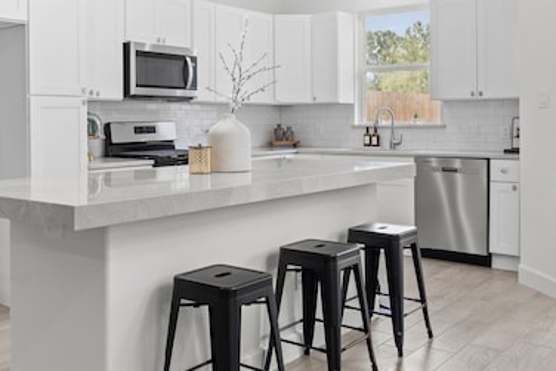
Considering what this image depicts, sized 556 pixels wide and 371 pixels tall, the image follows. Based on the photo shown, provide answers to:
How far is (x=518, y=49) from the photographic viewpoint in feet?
17.8

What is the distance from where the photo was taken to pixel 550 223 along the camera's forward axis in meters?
4.66

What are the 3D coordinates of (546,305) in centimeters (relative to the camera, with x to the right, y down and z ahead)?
(171, 76, 440)

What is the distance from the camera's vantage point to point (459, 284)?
4898 mm

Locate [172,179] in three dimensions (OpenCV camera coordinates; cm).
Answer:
(-46, -3, 271)

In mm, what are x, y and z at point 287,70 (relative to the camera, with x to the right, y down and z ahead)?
(95, -1180, 6484)

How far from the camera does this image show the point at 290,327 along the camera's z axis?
3288mm

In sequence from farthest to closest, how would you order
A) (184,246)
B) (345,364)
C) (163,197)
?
1. (345,364)
2. (184,246)
3. (163,197)

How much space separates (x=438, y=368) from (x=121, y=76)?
9.95 feet

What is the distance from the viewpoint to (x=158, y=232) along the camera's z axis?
2.47 m

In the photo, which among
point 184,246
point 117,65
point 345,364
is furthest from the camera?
point 117,65

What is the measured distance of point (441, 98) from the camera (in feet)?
19.3

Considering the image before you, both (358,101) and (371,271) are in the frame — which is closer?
(371,271)

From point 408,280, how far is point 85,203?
11.3 ft

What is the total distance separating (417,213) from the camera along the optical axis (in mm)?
5712

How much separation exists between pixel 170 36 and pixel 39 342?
130 inches

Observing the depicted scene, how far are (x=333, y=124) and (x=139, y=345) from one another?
4.71 metres

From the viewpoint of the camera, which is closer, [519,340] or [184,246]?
[184,246]

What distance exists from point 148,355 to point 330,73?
451cm

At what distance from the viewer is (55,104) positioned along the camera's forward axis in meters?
4.04

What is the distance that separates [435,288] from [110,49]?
2.96 meters

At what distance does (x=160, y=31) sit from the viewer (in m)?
5.12

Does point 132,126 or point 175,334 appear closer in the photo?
point 175,334
